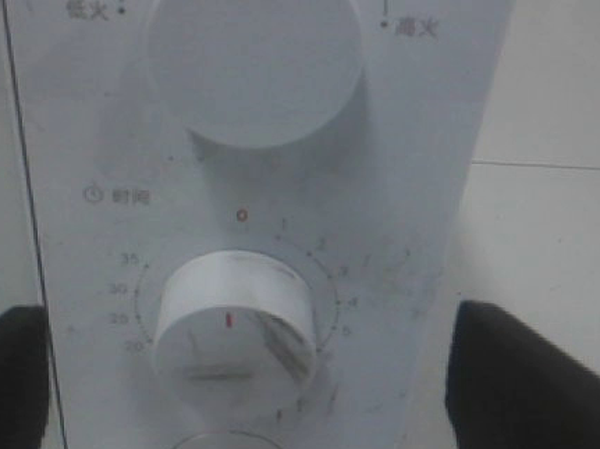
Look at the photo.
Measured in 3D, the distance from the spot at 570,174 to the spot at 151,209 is 36.5 cm.
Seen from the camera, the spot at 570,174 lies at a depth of 45.4 cm.
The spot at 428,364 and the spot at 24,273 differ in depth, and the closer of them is the spot at 24,273.
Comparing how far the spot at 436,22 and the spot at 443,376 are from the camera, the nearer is the spot at 436,22.
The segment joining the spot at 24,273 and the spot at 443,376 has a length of 19.9 cm.
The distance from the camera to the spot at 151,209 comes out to 15.1 cm.
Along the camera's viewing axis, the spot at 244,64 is 11.4 cm out.
